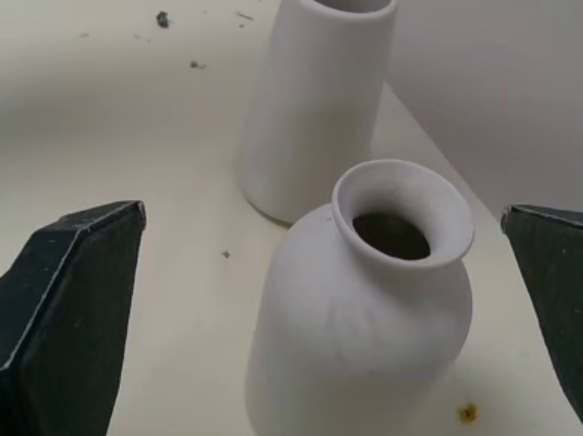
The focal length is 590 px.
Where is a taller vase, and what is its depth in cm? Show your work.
Position in the image: (311, 117)
Endpoints: (259, 78), (376, 111)
Size in pixels = sqrt((376 - 259)**2 + (111 - 78)**2) = 122 px
Real size ~ 6.5 cm
Depth = focal length * real size / size in pixels = 590 * 6.5 / 122 = 31.4 cm
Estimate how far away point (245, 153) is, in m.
0.359
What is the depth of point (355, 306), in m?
0.191
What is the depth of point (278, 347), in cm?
22.5
